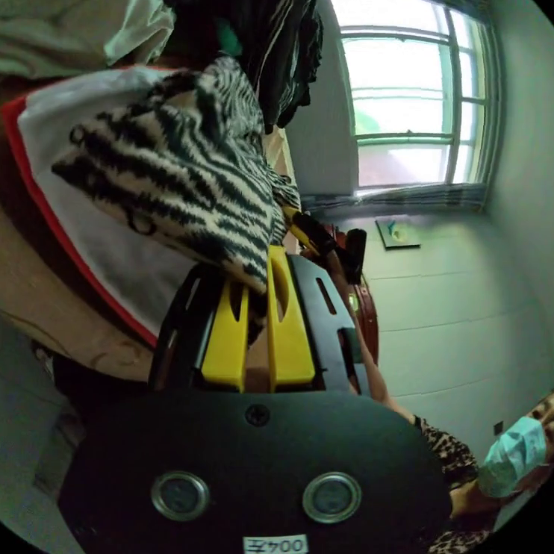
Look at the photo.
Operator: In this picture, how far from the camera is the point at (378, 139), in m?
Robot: About 2.535 m.
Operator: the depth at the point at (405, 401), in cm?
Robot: 175.6 cm.
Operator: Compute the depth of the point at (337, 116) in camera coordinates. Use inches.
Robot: I'd say 86.7 in.
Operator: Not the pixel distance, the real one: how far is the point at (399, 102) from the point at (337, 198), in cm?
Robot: Straight line: 175.2 cm.
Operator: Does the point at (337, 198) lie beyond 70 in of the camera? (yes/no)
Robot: Yes.
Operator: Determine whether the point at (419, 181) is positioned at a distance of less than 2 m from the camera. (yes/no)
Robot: No.
